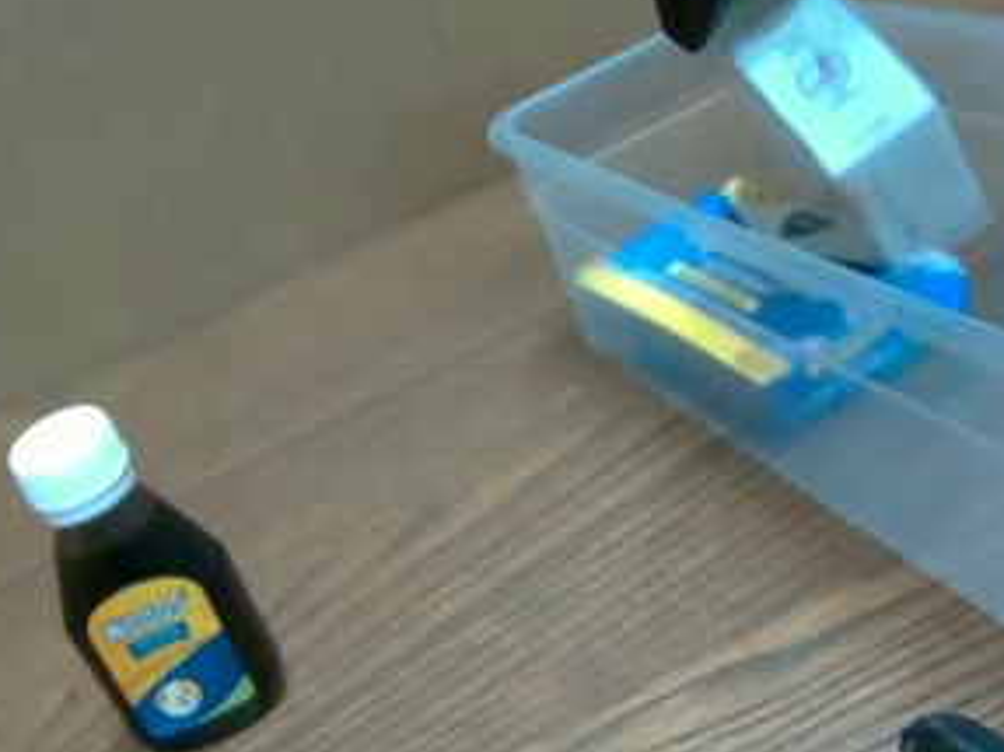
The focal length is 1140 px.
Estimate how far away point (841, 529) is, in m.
0.331
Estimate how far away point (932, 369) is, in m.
0.254
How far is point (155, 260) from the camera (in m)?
0.606
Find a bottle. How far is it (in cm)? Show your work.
Location: (169, 631)
Opposite edges: (63, 616), (211, 536)
Size in the image = sqrt((211 - 63)^2 + (616 - 536)^2) = 168 px
True size: about 4.8 cm
Distance = focal length * true size / size in the image = 1140 * 4.8 / 168 = 32.6 cm
